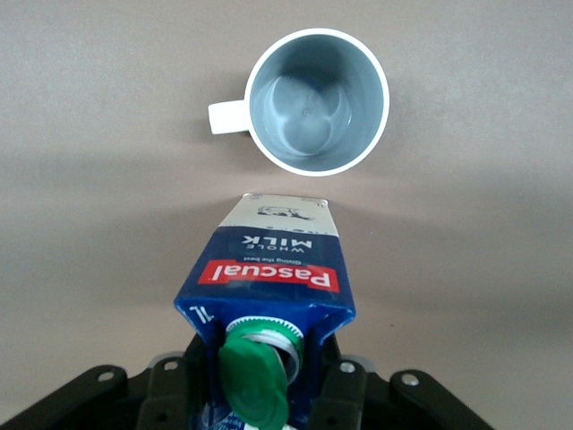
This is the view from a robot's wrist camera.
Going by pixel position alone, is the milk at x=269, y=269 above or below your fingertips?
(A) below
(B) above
B

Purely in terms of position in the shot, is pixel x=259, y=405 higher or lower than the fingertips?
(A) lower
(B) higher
A

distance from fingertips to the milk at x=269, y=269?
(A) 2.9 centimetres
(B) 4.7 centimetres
B

